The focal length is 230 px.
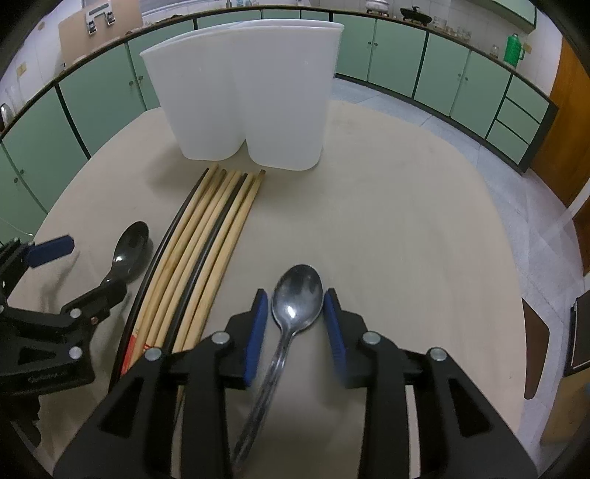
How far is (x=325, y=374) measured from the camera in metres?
0.102

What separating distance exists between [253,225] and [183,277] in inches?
2.30

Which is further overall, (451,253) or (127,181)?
(127,181)

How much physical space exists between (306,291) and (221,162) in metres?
0.142

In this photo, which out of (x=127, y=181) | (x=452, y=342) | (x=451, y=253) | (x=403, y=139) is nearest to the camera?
(x=452, y=342)

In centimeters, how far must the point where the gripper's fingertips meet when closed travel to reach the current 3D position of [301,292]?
1.3

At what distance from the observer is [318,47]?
8.8cm

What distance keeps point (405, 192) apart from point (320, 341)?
0.447 feet

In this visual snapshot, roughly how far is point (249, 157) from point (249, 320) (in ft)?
0.494

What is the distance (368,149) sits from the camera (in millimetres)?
203

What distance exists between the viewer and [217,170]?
0.605 feet

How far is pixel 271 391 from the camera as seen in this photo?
9.6cm

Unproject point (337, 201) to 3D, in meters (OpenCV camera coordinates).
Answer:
(0.031, -0.030, 0.164)

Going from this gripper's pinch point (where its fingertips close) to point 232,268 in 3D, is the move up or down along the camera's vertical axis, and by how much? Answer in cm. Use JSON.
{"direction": "up", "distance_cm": 2.0}

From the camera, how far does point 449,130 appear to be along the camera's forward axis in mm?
1325

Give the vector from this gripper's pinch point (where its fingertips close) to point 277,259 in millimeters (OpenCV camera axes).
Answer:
(-13, -26, 9)

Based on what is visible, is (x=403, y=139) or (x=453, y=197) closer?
(x=453, y=197)

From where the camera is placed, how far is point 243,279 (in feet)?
0.429

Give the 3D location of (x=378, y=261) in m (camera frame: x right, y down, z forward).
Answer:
(0.053, 0.012, 0.138)

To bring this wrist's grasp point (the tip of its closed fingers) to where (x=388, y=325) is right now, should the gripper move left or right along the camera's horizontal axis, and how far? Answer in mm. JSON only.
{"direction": "right", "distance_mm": 51}

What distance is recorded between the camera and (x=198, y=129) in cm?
16.0

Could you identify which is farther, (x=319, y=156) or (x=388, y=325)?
(x=319, y=156)

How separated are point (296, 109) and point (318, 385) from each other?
164mm

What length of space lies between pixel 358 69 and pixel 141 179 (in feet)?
7.437

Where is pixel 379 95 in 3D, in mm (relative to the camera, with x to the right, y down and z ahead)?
(728, -1268, 1576)

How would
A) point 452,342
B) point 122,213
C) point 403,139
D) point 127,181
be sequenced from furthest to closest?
point 403,139 → point 127,181 → point 122,213 → point 452,342

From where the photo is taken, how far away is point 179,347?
0.104 meters
